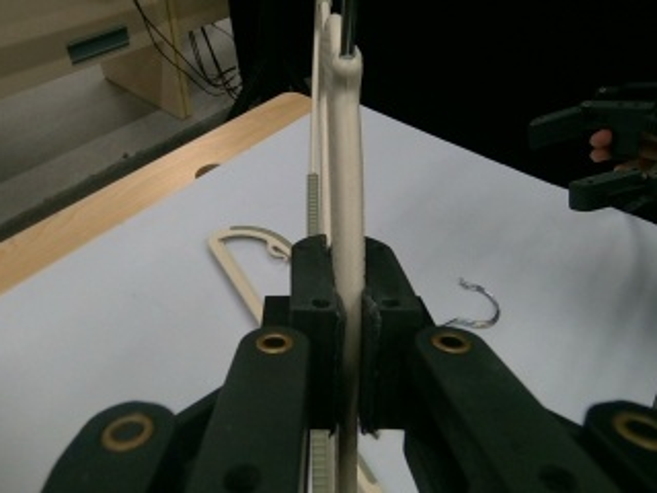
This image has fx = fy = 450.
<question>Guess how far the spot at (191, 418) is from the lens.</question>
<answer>6.5 cm</answer>
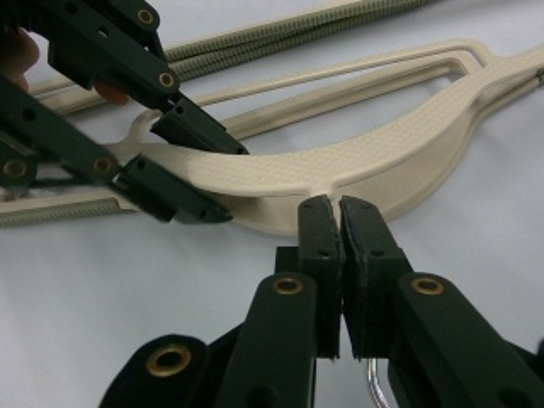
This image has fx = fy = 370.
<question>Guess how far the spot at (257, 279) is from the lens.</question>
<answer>15.5 cm</answer>
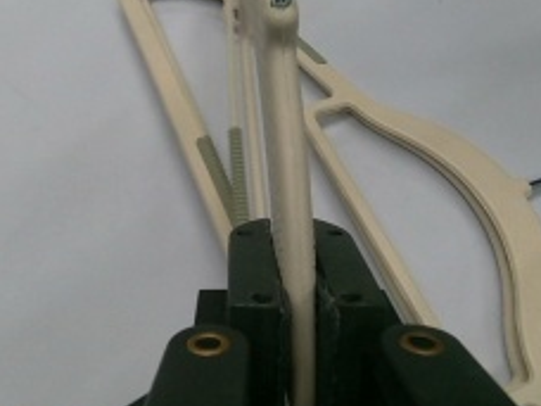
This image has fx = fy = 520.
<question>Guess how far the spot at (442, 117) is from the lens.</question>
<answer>26.0 cm</answer>
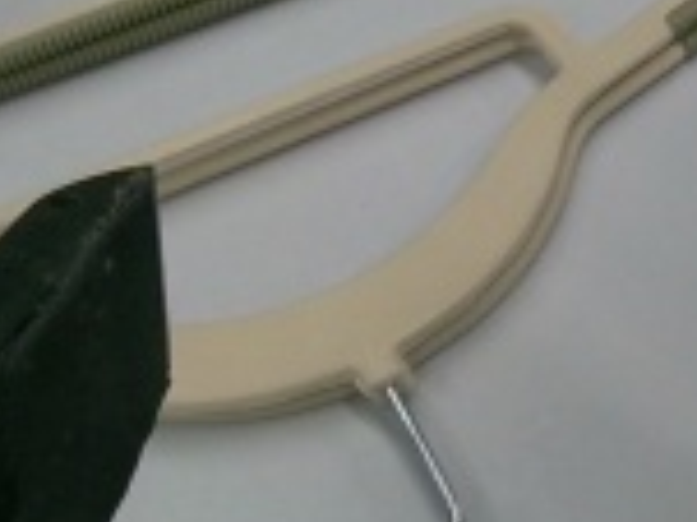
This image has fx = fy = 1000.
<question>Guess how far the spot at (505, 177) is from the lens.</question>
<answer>21.4 cm</answer>
